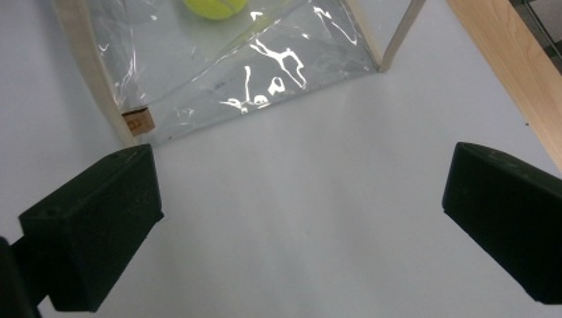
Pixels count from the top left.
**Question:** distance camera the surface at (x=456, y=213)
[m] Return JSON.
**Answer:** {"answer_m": 0.086}

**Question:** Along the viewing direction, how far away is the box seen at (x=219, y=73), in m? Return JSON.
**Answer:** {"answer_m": 0.266}

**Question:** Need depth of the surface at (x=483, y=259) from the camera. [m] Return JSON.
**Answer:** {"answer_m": 0.253}

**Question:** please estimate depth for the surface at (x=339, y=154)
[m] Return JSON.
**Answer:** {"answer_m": 0.263}

